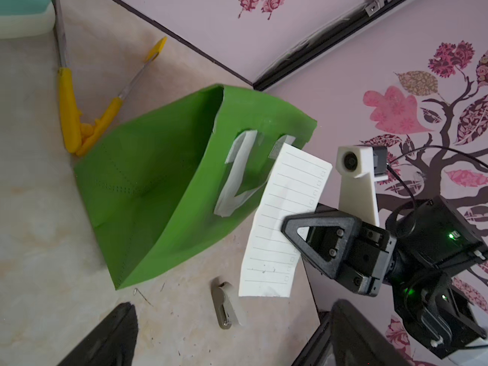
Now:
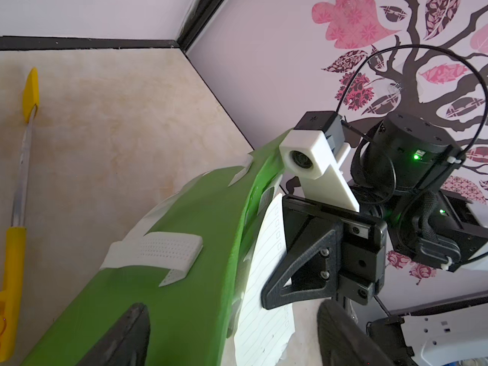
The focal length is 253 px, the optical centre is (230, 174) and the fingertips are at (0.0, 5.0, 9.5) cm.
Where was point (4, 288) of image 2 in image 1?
[100, 119]
